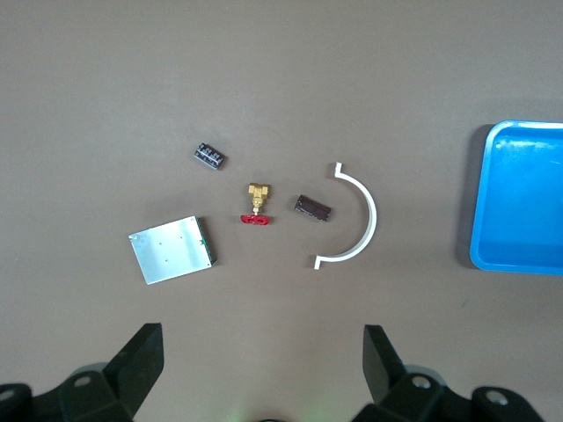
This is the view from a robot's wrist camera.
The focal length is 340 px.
Query: Estimate the real-world distance between the surface at x=104, y=270 and the surface at x=292, y=139.
Result: ~44.7 centimeters
Query: Please give distance of the surface at x=274, y=132 from the surface at x=248, y=364.
Result: ~46.1 centimeters
Query: depth from camera for the surface at x=292, y=139
Result: ~61.6 centimeters
Query: Work out how far the surface at x=274, y=132 is from the camera's viewpoint.
Result: ~61.5 centimeters
Query: From the surface at x=299, y=204, how far is the surface at x=391, y=275?
Result: ~22.5 centimeters
